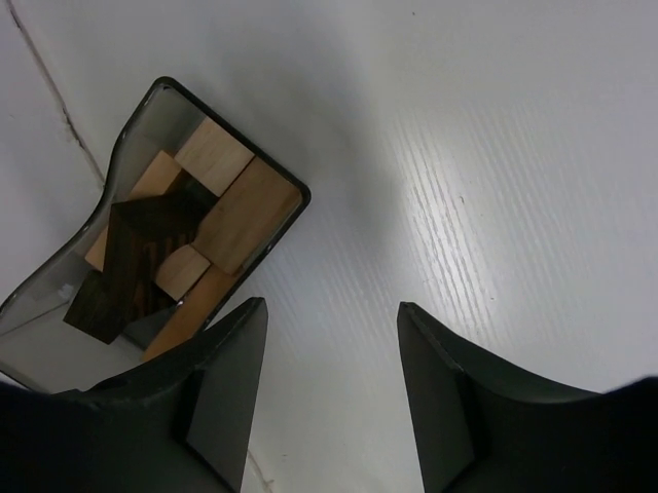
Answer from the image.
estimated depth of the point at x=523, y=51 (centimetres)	21
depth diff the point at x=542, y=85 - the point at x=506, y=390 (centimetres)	14
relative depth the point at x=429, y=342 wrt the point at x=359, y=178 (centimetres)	-13
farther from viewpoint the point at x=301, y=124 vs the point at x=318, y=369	point at x=318, y=369
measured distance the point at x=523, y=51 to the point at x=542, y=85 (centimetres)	2
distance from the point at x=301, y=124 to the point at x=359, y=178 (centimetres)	4
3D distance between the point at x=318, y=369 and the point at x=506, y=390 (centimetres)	20
